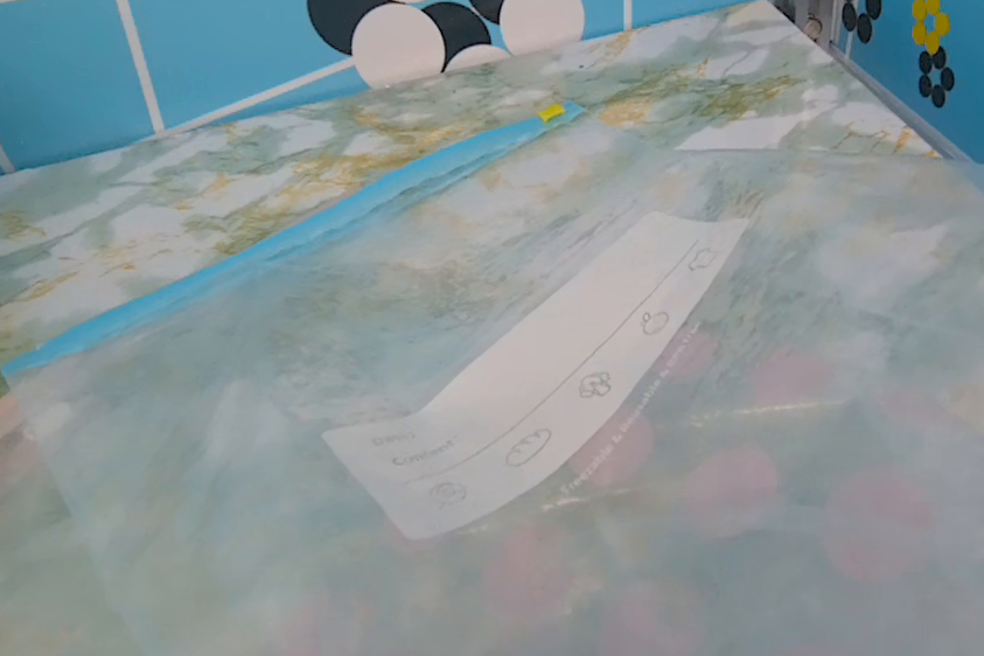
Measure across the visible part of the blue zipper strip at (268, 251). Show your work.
Real size ≈ 27.8 cm
Edges: (7, 377), (577, 104)
Size in the image = sqrt((577 - 7)^2 + (377 - 104)^2) = 632 px
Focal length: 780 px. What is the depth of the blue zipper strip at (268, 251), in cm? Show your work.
Distance from the camera = focal length * real size / size in the image = 780 * 27.8 / 632 = 34.3 cm
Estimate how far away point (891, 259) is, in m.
0.320
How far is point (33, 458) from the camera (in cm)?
27.5
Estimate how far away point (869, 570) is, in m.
0.225
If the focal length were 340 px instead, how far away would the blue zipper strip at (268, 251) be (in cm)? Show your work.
Distance from the camera = focal length * real size / size in the image = 340 * 27.8 / 632 = 15.0 cm
